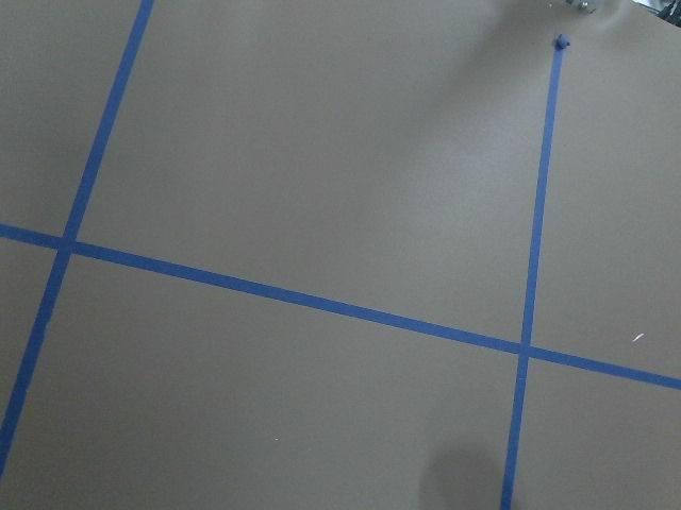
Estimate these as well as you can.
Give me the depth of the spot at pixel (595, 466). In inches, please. About 17.8 inches from the camera.
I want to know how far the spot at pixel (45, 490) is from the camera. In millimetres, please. Roughly 357 millimetres.
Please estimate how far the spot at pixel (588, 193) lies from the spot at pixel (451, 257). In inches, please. I get 6.6 inches.
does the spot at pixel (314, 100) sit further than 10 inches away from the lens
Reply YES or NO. YES.
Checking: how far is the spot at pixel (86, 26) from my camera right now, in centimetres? I'd say 41.8 centimetres.
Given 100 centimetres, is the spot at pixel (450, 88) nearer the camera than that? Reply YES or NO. YES.
